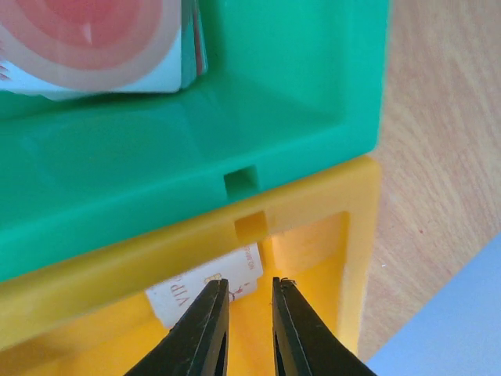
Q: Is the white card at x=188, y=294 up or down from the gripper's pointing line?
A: down
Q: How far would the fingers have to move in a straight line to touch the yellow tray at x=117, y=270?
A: 49 mm
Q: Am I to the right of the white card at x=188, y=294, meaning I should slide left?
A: yes
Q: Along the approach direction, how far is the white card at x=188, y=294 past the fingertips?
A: 45 mm
